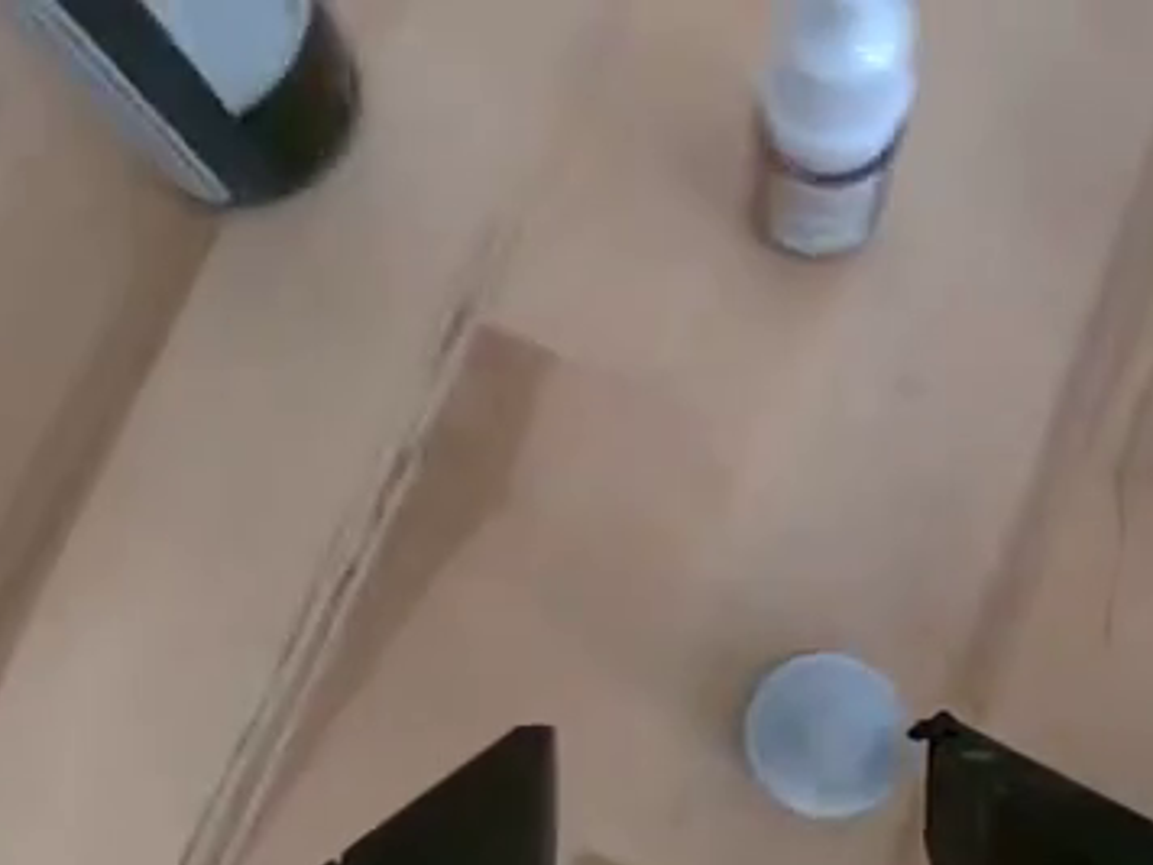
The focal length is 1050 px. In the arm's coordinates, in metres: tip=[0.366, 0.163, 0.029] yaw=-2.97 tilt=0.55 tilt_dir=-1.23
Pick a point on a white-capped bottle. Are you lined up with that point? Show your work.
White-capped bottle: at (840, 79)
Spot straight below the gripper: (754, 767)
Offset right in the image ≈ 0.011 m
Offset up in the image ≈ 0.073 m
Image right, in the arm's axes = (cos(yaw), sin(yaw)) = (cos(-2.97), sin(-2.97)) = (-0.985, -0.171)
Image up, in the arm's axes = (-sin(yaw), cos(yaw)) = (0.171, -0.985)
Move = offset right · image right + offset up · image up = 0.011 · (-0.985, -0.171) + 0.073 · (0.171, -0.985) = (0.002, -0.074) m
Goal = tip + move = (0.366, 0.163) + (0.002, -0.074) = (0.368, 0.089) m
Distance to move = √(0.002² + (-0.074)²) = 0.074 m
Lined up (within 0.02 m)? 0.074 ≥ 0.02, so no
